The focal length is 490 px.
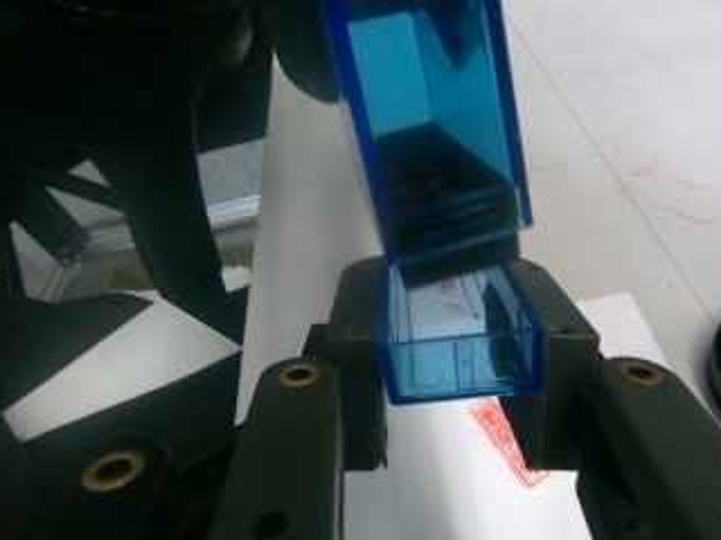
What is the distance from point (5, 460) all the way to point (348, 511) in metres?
0.129

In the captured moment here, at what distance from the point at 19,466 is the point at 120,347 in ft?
0.283

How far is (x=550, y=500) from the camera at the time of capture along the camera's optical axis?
15.9 centimetres

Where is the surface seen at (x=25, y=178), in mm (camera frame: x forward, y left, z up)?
(1159, 755, 207)

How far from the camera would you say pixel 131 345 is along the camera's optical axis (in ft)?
0.894

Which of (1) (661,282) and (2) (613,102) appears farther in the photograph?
(2) (613,102)

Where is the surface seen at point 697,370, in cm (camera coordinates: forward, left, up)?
(17.4, -12.6, -3.8)

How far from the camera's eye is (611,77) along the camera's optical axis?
30.5 cm

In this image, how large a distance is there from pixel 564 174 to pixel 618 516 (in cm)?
22.7

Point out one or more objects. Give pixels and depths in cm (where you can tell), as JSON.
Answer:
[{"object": "red imprint", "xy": [510, 442]}, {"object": "white paper sheet", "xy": [415, 473], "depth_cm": 17.7}]

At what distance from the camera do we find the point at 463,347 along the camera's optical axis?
7.3 centimetres

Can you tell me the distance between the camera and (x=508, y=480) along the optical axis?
0.547 feet

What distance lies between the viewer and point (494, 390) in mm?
73

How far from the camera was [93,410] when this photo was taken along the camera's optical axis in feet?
0.773

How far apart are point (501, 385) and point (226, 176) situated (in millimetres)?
1467

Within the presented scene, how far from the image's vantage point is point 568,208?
0.791 ft

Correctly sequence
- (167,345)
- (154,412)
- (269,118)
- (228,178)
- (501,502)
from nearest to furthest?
(501,502)
(154,412)
(167,345)
(269,118)
(228,178)

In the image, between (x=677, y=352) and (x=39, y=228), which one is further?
(x=39, y=228)
